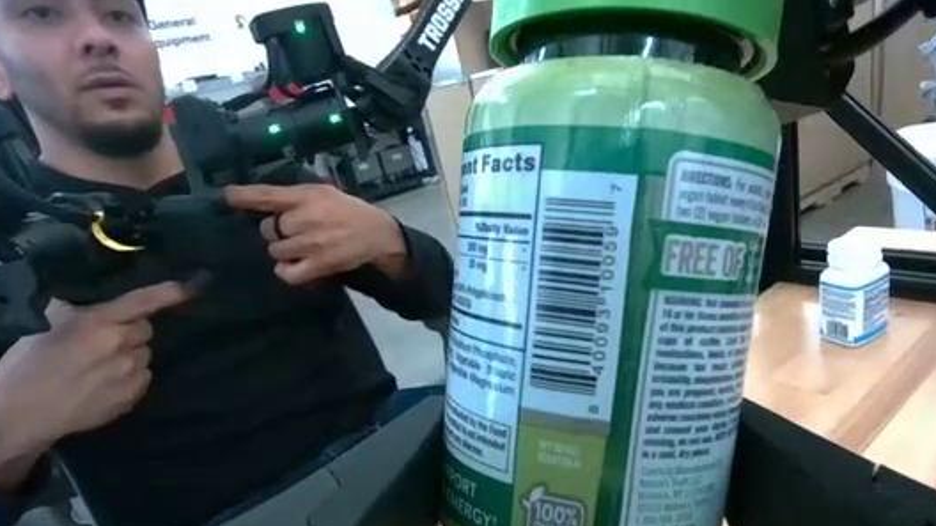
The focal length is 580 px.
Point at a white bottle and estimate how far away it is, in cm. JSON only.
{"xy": [855, 278], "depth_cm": 45.3}
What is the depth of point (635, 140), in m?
0.071
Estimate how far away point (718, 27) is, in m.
0.079
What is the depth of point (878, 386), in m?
0.420
